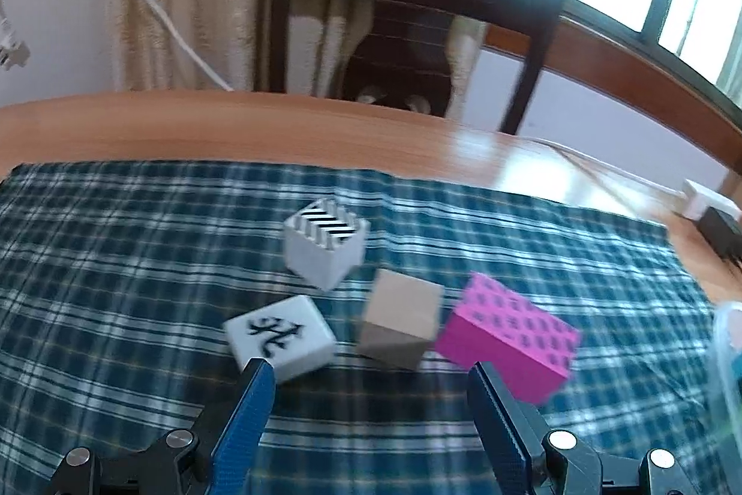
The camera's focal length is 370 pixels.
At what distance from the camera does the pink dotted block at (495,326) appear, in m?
Approximately 0.149 metres
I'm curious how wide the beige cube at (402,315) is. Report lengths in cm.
Approximately 3.0 centimetres
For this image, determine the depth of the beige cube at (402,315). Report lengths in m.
Approximately 0.149 metres
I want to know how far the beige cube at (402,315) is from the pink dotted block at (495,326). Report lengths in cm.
Approximately 4.1 centimetres
